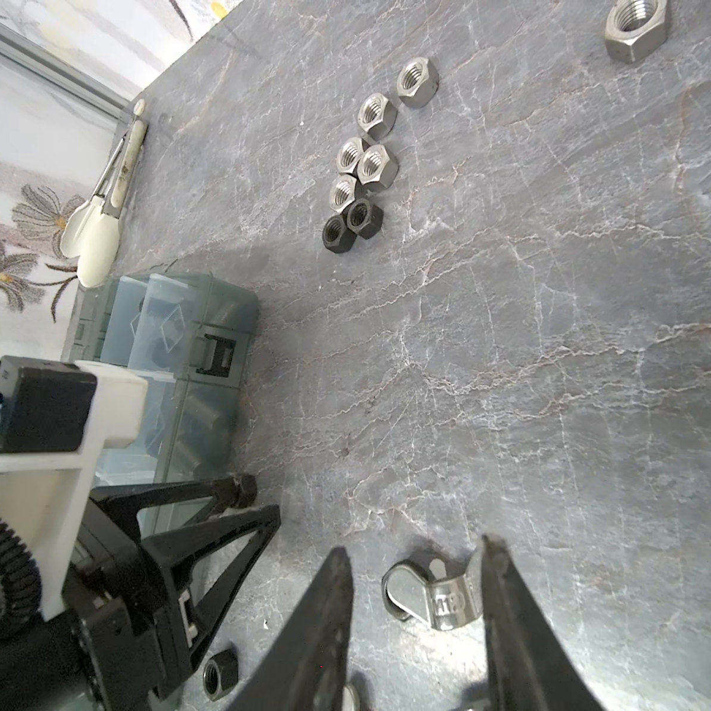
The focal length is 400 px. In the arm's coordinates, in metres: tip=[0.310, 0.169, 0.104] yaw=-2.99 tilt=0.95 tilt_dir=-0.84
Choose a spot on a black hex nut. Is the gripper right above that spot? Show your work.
Black hex nut: pixel (365, 213)
Spot straight below the gripper: (409, 570)
Error right in the picture ≈ -0.095 m
Error up in the picture ≈ 0.168 m
Picture right, in the arm's axes = (cos(yaw), sin(yaw)) = (cos(-2.99), sin(-2.99)) = (-0.989, -0.151)
Picture up, in the arm's axes = (-sin(yaw), cos(yaw)) = (0.151, -0.989)
Move = error right × picture right + error up × picture up = -0.095 × (-0.989, -0.151) + 0.168 × (0.151, -0.989) = (0.119, -0.152) m
Goal = tip + move = (0.310, 0.169) + (0.119, -0.152) = (0.429, 0.017) m
Length of the move = √(0.119² + (-0.152)²) = 0.193 m
Lined up (within 0.02 m)? 0.193 ≥ 0.02, so no
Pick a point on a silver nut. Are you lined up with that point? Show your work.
Silver nut: pixel (634, 23)
Spot straight below the gripper: (409, 570)
Error right in the picture ≈ 0.062 m
Error up in the picture ≈ 0.202 m
Picture right, in the arm's axes = (cos(yaw), sin(yaw)) = (cos(-2.99), sin(-2.99)) = (-0.989, -0.151)
Picture up, in the arm's axes = (-sin(yaw), cos(yaw)) = (0.151, -0.989)
Move = error right × picture right + error up × picture up = 0.062 × (-0.989, -0.151) + 0.202 × (0.151, -0.989) = (-0.031, -0.209) m
Goal = tip + move = (0.310, 0.169) + (-0.031, -0.209) = (0.279, -0.040) m
Length of the move = √((-0.031)² + (-0.209)²) = 0.211 m
Lined up (within 0.02 m)? 0.211 ≥ 0.02, so no
